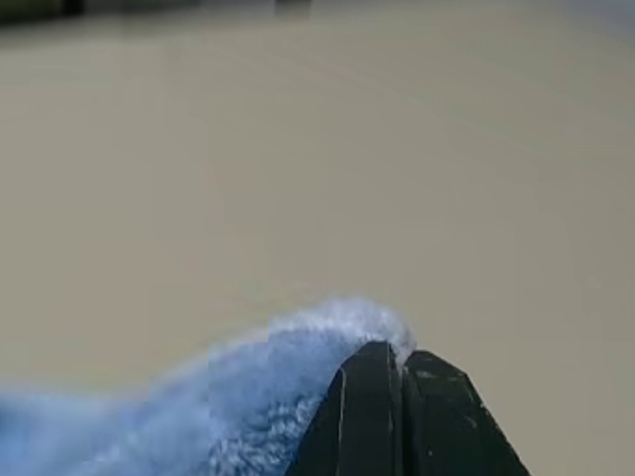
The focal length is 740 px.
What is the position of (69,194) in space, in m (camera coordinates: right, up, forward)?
(-0.152, 0.026, 0.454)

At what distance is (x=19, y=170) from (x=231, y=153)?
14.5cm

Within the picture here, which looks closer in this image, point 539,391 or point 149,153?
point 539,391

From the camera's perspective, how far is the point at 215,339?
1.199 ft

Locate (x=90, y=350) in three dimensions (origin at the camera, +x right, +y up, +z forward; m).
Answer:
(-0.107, -0.053, 0.343)

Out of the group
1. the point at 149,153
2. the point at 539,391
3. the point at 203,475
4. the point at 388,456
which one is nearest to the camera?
the point at 388,456

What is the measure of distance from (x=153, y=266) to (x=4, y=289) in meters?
0.078

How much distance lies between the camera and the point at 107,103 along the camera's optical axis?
57.2 centimetres

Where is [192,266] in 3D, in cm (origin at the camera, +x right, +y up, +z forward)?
(-7.0, -1.7, 41.4)

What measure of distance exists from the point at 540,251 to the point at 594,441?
0.567 feet

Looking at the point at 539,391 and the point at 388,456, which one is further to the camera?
the point at 539,391

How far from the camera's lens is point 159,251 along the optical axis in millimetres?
420

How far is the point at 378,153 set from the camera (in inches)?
22.93

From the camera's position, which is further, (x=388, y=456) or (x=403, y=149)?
(x=403, y=149)

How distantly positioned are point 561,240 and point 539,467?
0.224 metres

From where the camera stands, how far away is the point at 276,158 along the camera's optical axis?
0.541 meters

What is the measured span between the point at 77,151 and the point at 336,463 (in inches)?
17.66

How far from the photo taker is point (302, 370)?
5.16 inches

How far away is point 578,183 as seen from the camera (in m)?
0.605

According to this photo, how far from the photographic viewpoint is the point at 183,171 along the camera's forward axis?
1.645 ft

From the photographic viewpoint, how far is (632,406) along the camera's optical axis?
0.379 meters

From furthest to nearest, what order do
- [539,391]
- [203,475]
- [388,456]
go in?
[539,391]
[203,475]
[388,456]
